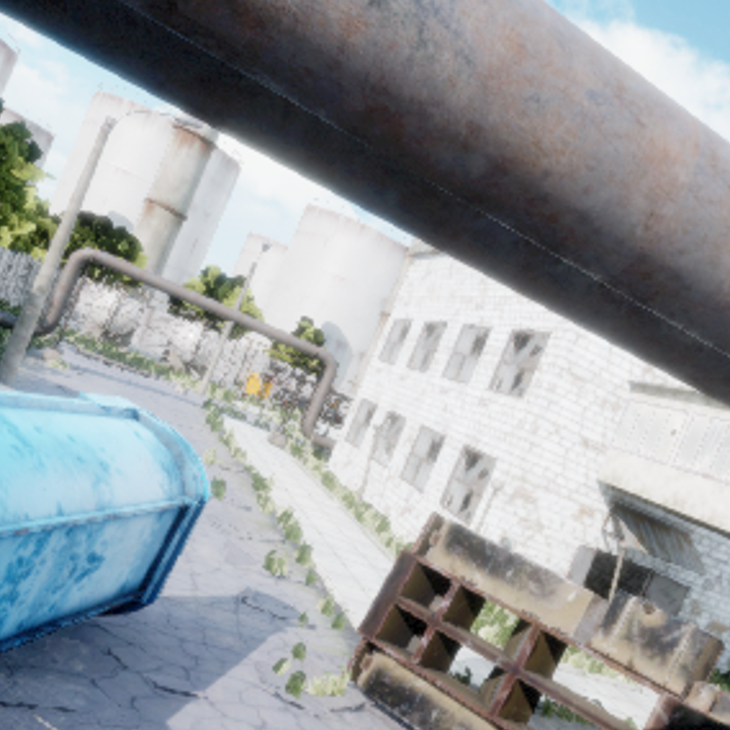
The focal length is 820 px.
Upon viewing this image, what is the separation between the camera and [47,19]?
2.97 meters

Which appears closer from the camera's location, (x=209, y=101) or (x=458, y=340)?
(x=209, y=101)

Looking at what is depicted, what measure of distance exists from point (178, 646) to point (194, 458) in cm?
259

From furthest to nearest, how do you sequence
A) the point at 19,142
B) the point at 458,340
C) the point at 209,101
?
the point at 19,142
the point at 458,340
the point at 209,101

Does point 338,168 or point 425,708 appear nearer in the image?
point 338,168

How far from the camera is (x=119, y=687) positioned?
9.72 metres

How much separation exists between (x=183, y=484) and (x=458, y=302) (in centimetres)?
2208

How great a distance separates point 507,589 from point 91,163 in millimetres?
22894

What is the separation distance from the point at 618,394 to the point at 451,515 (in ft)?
20.6

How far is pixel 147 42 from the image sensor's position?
2.94 m

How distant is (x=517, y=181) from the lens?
2368mm

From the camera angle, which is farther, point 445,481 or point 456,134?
point 445,481

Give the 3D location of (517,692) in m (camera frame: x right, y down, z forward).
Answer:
(1.99, 4.33, 10.20)

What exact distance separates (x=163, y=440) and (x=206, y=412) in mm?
34566

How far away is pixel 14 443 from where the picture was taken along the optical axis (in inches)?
319

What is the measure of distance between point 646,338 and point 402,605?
353 inches

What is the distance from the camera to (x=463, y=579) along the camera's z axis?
1140cm

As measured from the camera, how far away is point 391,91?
2257mm

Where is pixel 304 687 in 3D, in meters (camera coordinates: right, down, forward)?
(-0.78, 4.36, 10.99)

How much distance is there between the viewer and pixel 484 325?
2868 cm

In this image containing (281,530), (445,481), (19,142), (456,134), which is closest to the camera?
(456,134)

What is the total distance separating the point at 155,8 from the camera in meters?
2.28

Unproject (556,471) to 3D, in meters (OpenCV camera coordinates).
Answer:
(5.47, 3.05, 22.67)
